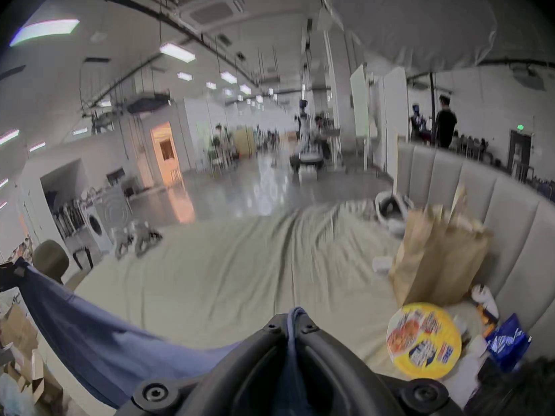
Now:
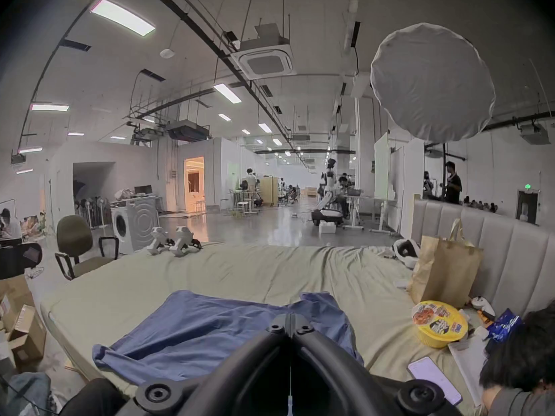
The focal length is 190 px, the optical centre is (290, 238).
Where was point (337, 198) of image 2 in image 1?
[316, 139]
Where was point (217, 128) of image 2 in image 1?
[178, 90]
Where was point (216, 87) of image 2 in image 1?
[164, 50]
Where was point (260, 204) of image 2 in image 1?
[238, 157]
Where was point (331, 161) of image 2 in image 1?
[303, 103]
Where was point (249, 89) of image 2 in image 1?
[201, 43]
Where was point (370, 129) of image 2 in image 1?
[345, 63]
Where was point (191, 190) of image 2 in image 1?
[166, 158]
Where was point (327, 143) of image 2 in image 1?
[300, 82]
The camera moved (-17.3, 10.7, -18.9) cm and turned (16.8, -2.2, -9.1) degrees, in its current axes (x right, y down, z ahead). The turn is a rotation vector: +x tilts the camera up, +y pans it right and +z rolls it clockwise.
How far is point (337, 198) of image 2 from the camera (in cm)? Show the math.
In image 1: (316, 139)
Lens distortion: too large to triangulate
Estimated depth: about 449.4 cm
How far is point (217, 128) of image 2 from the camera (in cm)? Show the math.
In image 1: (178, 90)
Lens distortion: too large to triangulate
Estimated depth: about 685.4 cm
